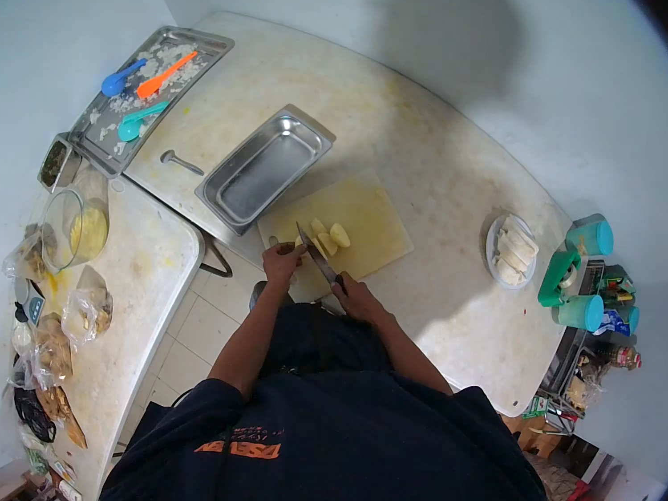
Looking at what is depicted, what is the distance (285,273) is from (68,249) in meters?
0.760

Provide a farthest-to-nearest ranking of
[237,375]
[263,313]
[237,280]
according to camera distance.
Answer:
1. [237,280]
2. [263,313]
3. [237,375]

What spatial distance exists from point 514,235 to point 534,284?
0.724 ft

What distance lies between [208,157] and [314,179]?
309mm

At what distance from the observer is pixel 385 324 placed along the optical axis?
0.509 meters

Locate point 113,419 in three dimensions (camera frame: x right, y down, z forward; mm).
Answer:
(-711, 554, 546)

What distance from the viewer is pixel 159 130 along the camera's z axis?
0.676 meters

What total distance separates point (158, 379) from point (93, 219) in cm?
115.1

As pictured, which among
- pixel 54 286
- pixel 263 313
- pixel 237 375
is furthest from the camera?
pixel 54 286

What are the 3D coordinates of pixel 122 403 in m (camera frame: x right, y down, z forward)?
(-0.653, 0.477, 0.566)

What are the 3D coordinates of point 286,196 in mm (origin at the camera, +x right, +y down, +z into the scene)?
(-116, -135, 663)

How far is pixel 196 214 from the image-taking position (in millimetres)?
657

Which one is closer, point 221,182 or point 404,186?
point 221,182

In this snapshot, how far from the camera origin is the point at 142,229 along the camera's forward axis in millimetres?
630

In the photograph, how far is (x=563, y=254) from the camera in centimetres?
76.0

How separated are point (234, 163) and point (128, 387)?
743 mm

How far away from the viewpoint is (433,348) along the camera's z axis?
0.682 m

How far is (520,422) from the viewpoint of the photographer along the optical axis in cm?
129.8

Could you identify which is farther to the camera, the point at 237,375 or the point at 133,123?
the point at 133,123

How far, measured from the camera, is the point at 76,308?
0.528 m

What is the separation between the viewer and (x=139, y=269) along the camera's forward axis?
0.626m

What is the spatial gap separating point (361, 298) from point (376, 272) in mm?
143

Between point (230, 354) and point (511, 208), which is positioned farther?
point (511, 208)
